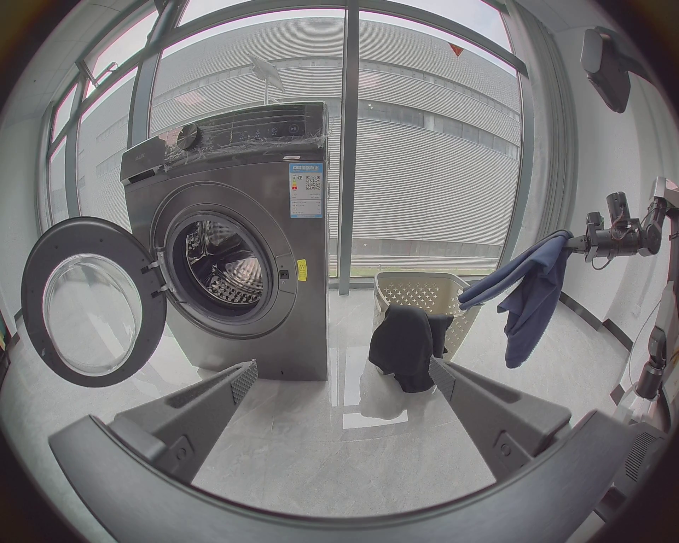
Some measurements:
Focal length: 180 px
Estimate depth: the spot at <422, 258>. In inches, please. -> 51.9 inches
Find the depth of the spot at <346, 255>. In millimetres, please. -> 1101 millimetres
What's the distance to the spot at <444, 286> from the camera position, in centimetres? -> 74.6 centimetres
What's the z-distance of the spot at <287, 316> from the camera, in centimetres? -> 48.1 centimetres
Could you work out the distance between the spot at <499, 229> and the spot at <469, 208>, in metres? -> 0.427 metres
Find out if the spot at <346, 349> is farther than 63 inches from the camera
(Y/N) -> N
